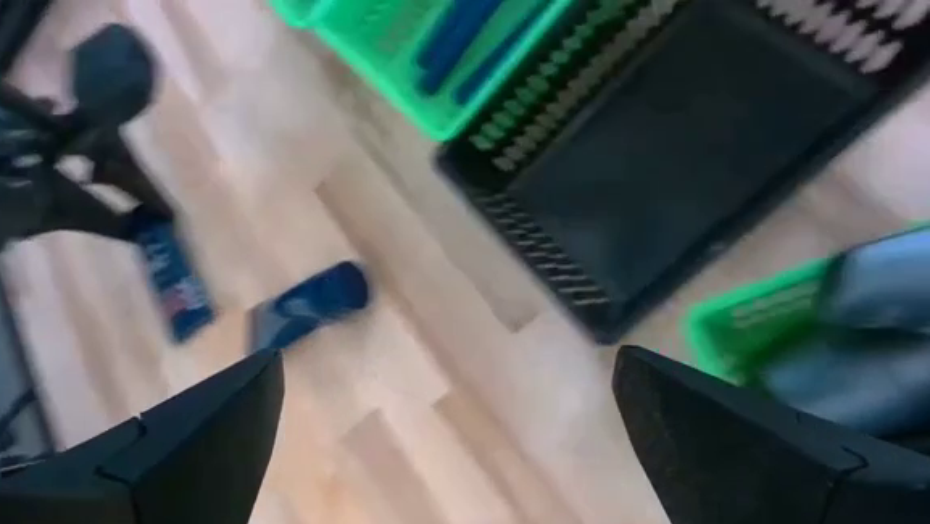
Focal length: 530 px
**How far is the grey tube at (874, 307) displaced sideways from the gripper fingers?
1. 0.112 m left 2. 0.112 m right**
2.

**How far should I advance the hand so its fingertips are level with the grey tube at (874, 307)?
1. 0.174 m 2. 0.098 m 3. 0.031 m 4. 0.055 m**
3.

**Relative to the claw's center line in the wrist camera, how far up or down is the grey tube at (874, 307) (m)?**
0.003 m up

